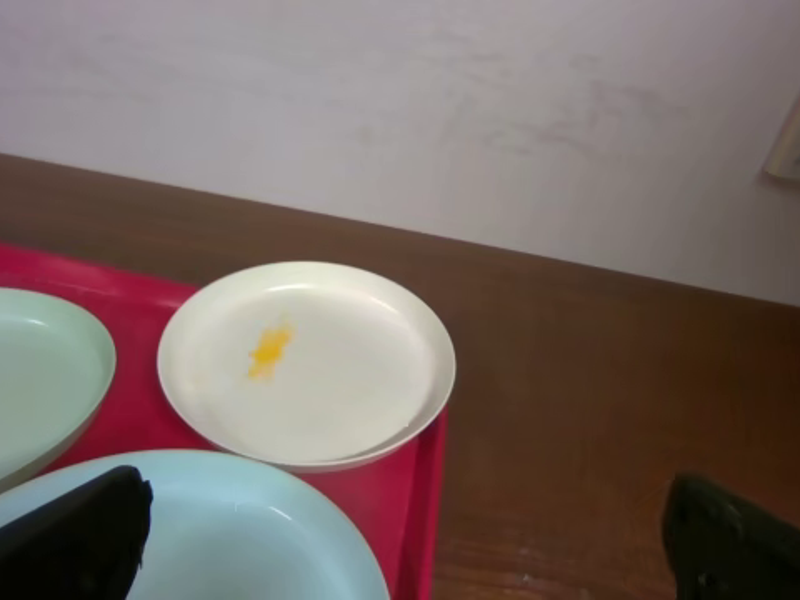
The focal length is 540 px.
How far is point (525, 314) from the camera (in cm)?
50.1
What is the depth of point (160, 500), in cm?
25.9
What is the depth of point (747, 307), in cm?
60.4
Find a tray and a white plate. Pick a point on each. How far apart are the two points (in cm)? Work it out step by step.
Tray: at (384, 492), depth ≈ 29.4 cm
White plate: at (305, 360), depth ≈ 36.5 cm
Gap in the image plane ≈ 8.4 cm
Depth gap = 36.5 − 29.4 = 7.1 cm
Total distance = √(gap in the image plane² + depth gap²) = √(8.4² + 7.1²) = 11.0 cm
